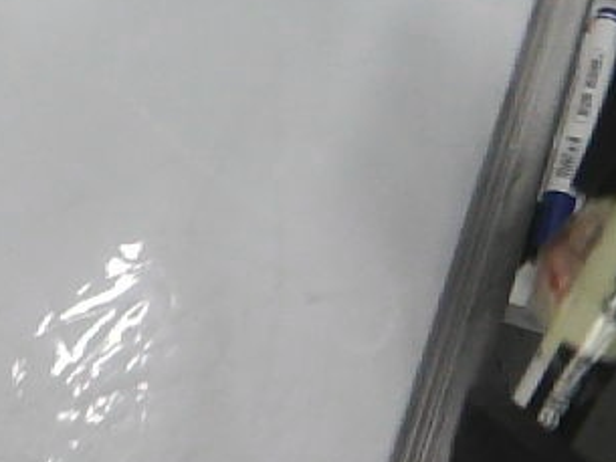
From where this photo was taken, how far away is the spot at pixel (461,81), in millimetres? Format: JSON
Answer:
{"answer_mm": 326}
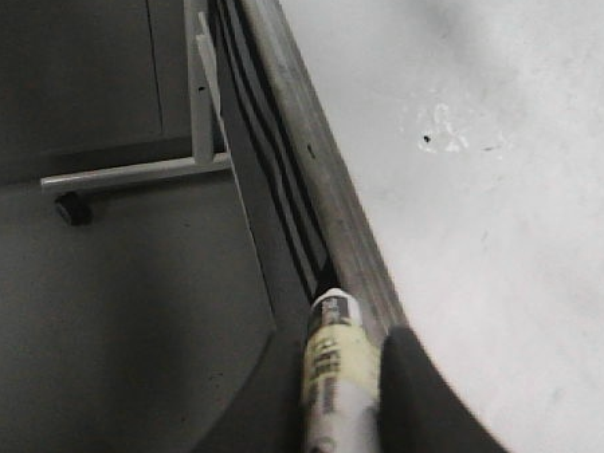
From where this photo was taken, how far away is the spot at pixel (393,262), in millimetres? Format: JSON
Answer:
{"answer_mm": 264}
